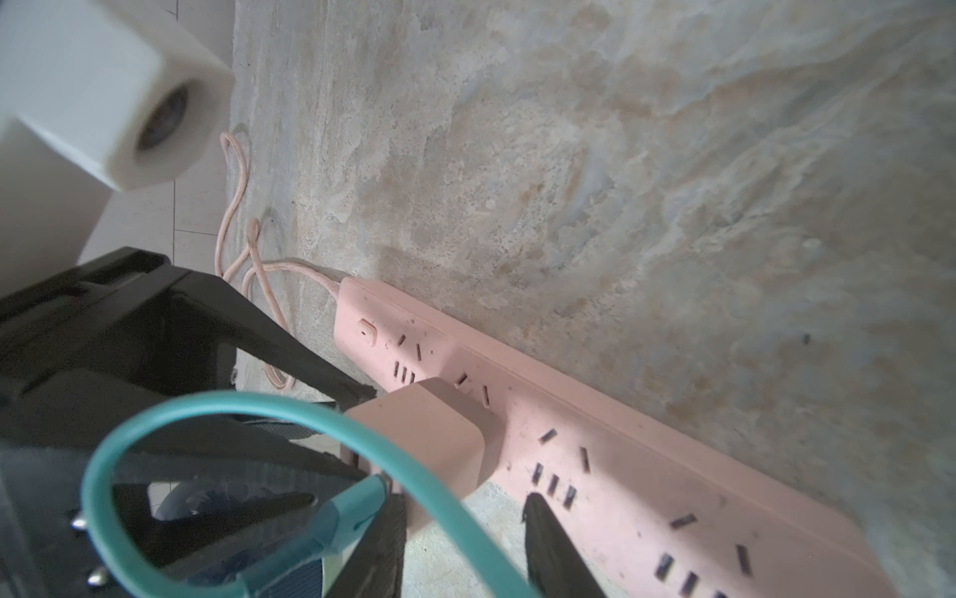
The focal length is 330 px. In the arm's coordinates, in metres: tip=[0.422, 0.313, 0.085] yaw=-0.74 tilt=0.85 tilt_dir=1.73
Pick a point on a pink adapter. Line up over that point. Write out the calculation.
Pink adapter: pixel (685, 524)
Going straight down, the gripper lands at: (533, 467)
Gap right in the picture ≈ 0.047 m
Gap up in the picture ≈ -0.002 m
Picture right, in the arm's axes = (cos(yaw), sin(yaw)) = (cos(-0.74), sin(-0.74)) = (0.738, -0.674)
Picture up, in the arm's axes = (-sin(yaw), cos(yaw)) = (0.674, 0.738)
Move = gap right · picture right + gap up · picture up = 0.047 · (0.738, -0.674) + (-0.002) · (0.674, 0.738) = (0.033, -0.033) m
New position = tip + move = (0.422, 0.313) + (0.033, -0.033) = (0.455, 0.280) m
Length of the move = √(0.033² + (-0.033)²) = 0.047 m
Already lined up (within 0.02 m)? 0.047 ≥ 0.02, so no
